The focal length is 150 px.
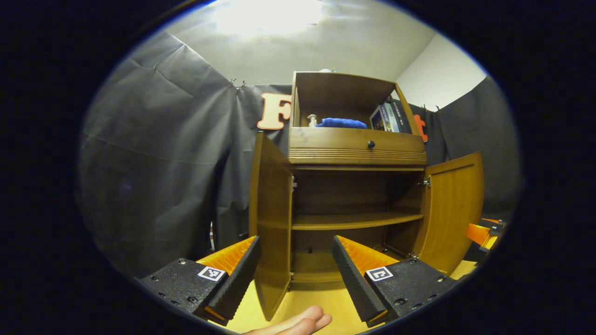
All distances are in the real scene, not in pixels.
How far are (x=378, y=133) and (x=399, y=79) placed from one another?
6.270 ft

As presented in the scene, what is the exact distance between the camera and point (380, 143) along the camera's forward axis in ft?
1.513

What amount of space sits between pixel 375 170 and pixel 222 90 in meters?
0.960

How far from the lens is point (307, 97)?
0.786 metres

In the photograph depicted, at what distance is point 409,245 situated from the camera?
1.486 ft

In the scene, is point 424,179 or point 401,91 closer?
point 424,179

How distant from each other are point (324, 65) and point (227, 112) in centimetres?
136.9

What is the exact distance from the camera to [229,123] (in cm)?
75.3

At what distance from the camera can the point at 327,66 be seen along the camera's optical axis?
52.22 inches

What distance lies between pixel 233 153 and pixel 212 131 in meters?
0.191

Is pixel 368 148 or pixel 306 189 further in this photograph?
pixel 306 189

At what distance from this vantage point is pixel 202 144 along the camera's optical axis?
57.5cm

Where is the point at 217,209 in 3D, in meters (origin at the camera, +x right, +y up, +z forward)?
(-0.404, -0.223, 0.652)

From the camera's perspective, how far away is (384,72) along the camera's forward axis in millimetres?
1289

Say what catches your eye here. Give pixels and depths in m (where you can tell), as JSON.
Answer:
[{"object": "pale wooden floor", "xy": [326, 302]}, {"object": "small bottle", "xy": [312, 120], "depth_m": 0.718}, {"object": "shoe cabinet", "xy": [354, 186], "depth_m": 0.748}]

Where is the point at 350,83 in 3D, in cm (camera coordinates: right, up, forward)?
(28.4, 52.6, 63.1)

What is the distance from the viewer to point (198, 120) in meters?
0.554

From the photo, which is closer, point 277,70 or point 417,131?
point 417,131
